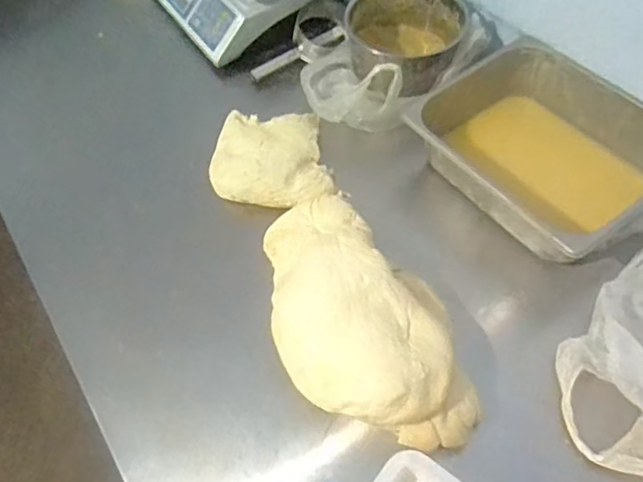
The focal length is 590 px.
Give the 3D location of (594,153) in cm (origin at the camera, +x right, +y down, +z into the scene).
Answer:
(41.1, -13.2, 88.4)

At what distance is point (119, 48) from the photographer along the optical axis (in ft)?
3.780

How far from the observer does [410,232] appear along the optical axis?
3.142ft

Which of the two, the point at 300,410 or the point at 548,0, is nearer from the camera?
the point at 300,410

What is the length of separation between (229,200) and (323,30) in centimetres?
41.2

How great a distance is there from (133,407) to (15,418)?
1.056m

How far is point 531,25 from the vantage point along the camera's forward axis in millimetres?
914

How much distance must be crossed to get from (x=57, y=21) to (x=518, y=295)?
105.2 cm

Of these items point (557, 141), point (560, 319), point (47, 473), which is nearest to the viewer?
point (560, 319)

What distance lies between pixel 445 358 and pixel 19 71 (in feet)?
3.120

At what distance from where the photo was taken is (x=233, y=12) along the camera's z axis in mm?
1048

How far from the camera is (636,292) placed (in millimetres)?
758

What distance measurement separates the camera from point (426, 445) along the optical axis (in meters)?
0.663

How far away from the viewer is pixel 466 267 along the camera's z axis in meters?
0.863

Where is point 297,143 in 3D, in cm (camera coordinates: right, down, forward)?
(-3.8, -15.2, 90.5)

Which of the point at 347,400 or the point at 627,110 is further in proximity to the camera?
the point at 627,110

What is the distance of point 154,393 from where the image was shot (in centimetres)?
74.5

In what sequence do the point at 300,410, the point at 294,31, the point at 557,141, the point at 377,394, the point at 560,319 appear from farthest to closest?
the point at 294,31, the point at 557,141, the point at 560,319, the point at 300,410, the point at 377,394

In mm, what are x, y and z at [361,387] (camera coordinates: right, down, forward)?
(43, 159, 650)

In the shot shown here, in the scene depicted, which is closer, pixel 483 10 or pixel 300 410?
pixel 300 410

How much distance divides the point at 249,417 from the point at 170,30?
81.1 cm

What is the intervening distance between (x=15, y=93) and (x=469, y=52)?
813 millimetres

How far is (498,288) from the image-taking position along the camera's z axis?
2.805 feet
